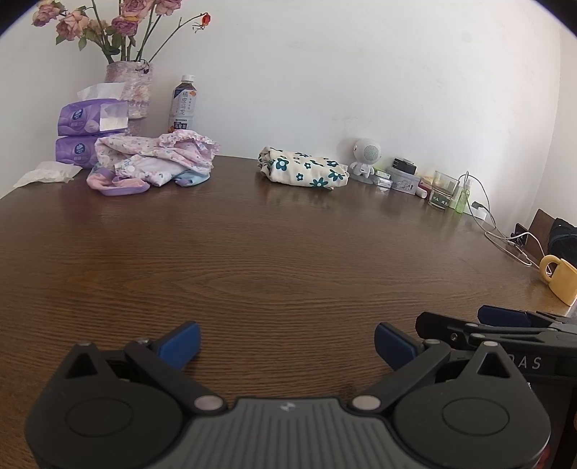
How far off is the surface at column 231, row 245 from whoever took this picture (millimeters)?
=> Approx. 267 mm
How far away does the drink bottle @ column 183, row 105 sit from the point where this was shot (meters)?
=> Approx. 0.533 m
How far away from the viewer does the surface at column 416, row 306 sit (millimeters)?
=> Approx. 239 mm
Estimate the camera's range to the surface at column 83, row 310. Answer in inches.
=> Approx. 5.7 in
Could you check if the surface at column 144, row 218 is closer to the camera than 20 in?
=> Yes
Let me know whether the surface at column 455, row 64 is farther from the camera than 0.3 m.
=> Yes
